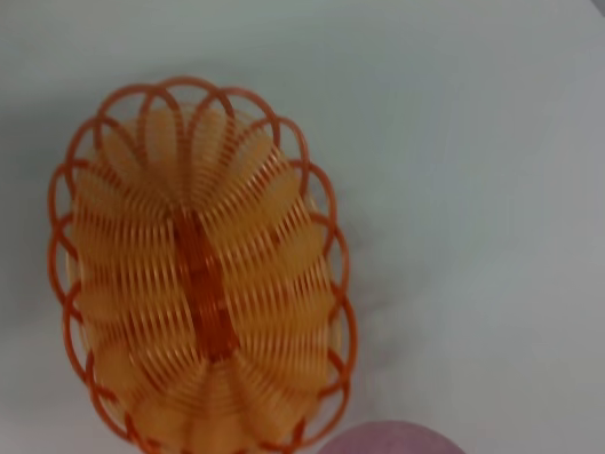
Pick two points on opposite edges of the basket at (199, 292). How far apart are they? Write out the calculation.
Actual size ≈ 13.7 cm
Edges: (63, 310), (346, 246)
Size in the image = √((346 − 63)² + (310 − 246)²) = 290 px
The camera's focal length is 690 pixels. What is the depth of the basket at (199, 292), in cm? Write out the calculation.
Distance = focal length × actual size ÷ size in the image = 690 × 13.7 ÷ 290 = 32.6 cm
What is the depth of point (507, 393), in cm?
31.8
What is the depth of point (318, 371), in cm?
28.7
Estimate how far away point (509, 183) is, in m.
0.367
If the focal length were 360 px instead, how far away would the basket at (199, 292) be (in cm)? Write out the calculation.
Distance = focal length × actual size ÷ size in the image = 360 × 13.7 ÷ 290 = 17.0 cm
